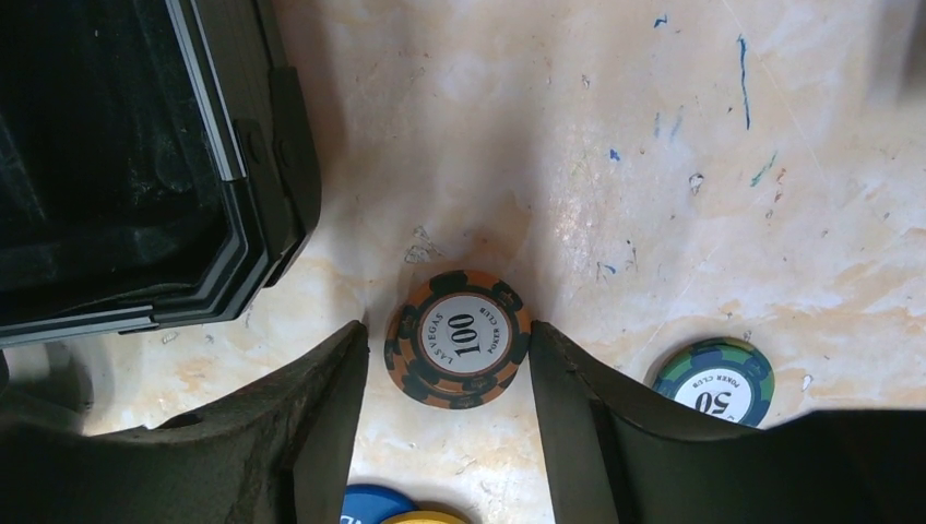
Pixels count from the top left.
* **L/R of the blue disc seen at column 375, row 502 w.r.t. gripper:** Left
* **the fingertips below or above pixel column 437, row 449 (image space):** Above
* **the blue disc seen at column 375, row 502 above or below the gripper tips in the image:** Below
